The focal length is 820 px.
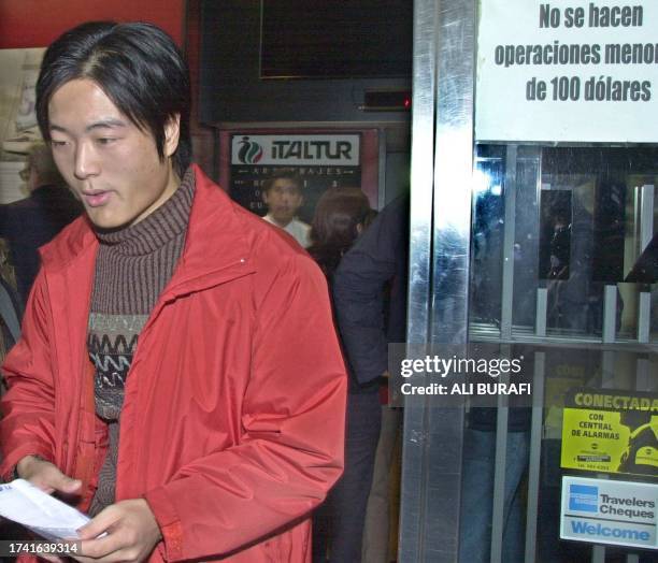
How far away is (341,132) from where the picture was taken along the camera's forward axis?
7.47ft

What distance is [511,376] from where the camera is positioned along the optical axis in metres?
1.87

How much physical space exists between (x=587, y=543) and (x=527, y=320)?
533mm

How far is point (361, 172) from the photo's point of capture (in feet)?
7.47

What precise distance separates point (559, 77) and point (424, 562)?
1.13 m

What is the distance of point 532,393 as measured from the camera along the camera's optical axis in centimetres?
188

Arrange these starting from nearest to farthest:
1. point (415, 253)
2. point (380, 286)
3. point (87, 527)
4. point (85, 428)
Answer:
point (87, 527), point (85, 428), point (415, 253), point (380, 286)

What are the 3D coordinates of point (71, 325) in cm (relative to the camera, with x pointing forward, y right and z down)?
(149, -47, 8)

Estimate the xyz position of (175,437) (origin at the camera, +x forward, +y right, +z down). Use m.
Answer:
(1.37, -0.25, 0.26)

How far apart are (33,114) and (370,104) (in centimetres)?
101

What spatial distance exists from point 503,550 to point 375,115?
1.16 meters

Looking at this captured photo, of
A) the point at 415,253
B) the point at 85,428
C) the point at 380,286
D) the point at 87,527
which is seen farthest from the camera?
the point at 380,286

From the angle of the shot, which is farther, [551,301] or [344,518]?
[344,518]

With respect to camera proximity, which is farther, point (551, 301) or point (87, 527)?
point (551, 301)

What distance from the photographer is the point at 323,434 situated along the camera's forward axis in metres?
1.34

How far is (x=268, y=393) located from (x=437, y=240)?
0.66 metres

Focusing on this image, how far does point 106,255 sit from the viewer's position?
1.53m

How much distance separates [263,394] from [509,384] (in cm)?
74

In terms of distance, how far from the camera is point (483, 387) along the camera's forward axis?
1.87 metres

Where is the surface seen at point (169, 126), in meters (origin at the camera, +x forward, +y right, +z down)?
(1.46, -0.28, -0.28)

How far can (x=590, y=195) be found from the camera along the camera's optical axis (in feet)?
5.98

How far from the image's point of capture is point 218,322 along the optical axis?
1.37 meters

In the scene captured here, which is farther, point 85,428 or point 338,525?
point 338,525
